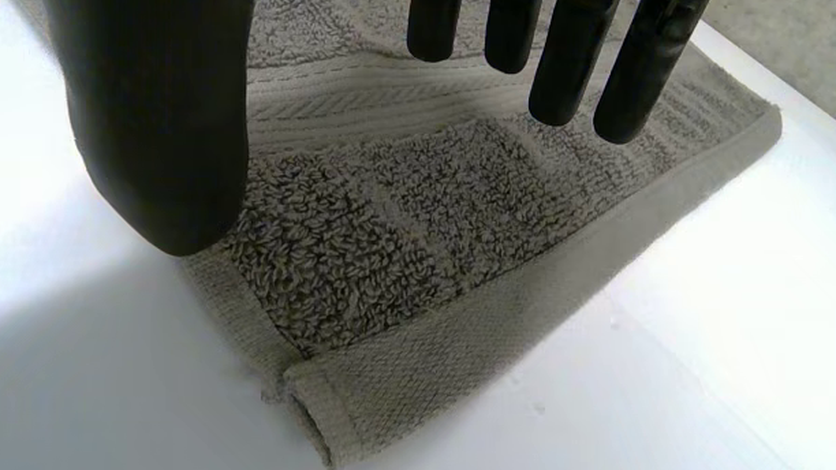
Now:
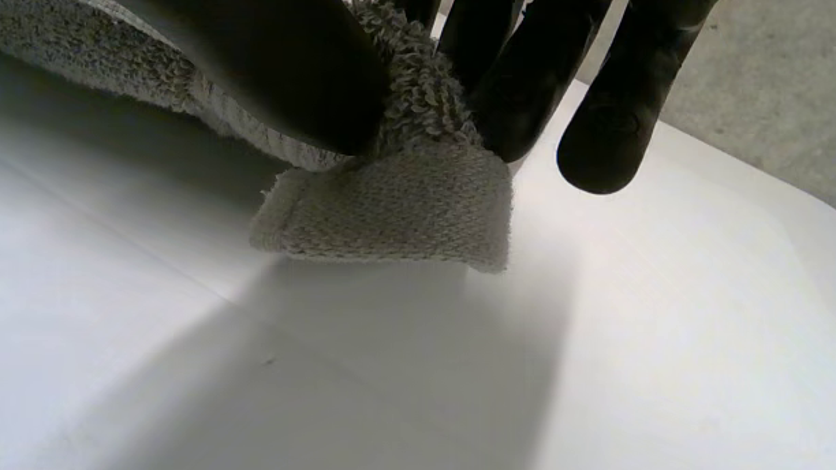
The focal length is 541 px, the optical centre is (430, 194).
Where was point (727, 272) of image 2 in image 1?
out of view
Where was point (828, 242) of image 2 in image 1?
out of view
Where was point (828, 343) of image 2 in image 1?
out of view
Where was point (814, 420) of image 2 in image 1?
out of view
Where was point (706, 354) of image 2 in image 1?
out of view
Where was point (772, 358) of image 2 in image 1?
out of view
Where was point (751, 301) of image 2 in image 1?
out of view
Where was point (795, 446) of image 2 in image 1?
out of view
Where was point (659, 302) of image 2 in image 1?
out of view
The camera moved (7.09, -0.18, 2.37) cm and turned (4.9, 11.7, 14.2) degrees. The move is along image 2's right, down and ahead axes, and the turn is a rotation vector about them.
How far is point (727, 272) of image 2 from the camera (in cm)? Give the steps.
Match in image 1: out of view, so can't triangulate
Estimated depth ≈ 29.1 cm
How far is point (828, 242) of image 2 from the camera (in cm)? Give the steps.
Match in image 1: out of view, so can't triangulate
Estimated depth ≈ 44.0 cm
